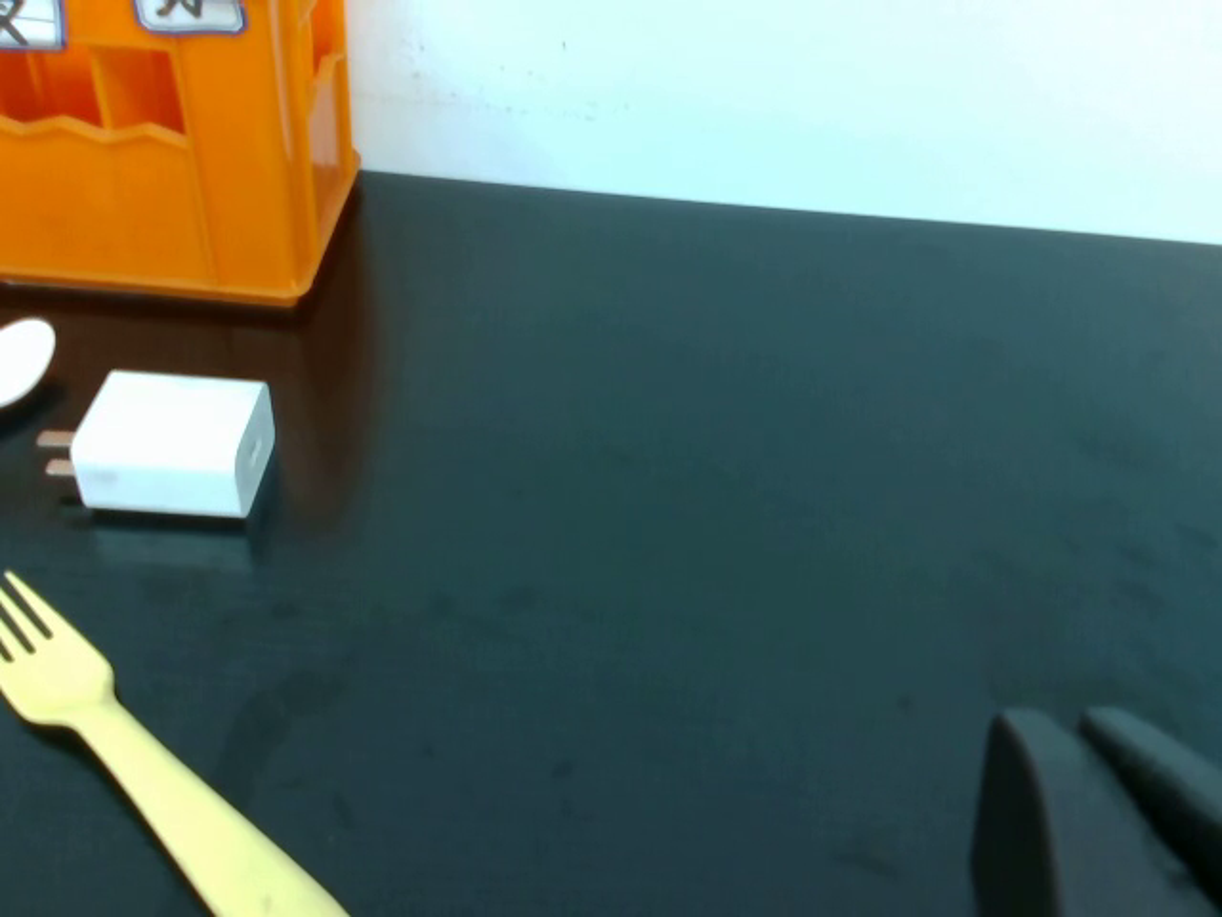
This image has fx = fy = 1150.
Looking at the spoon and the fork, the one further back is the spoon.
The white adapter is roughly 2.0 in across.
